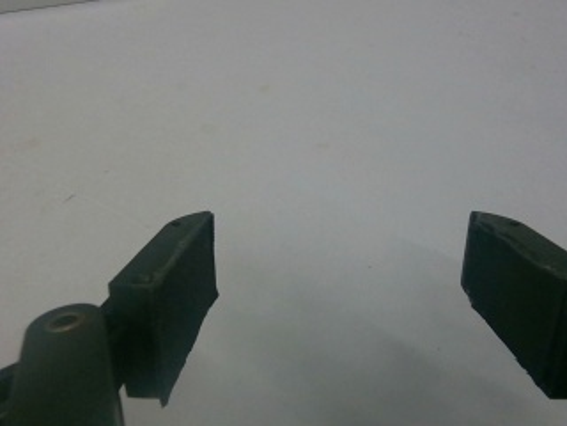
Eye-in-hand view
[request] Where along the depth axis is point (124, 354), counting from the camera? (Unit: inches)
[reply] 2.6 in
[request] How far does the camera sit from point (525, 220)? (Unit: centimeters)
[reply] 15.0 cm
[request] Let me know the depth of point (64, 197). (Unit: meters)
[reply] 0.178 m
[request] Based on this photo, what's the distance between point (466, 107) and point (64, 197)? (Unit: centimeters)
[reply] 20.5 cm
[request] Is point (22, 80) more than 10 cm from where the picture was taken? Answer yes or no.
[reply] yes
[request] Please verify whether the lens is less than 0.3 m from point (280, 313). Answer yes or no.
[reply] yes
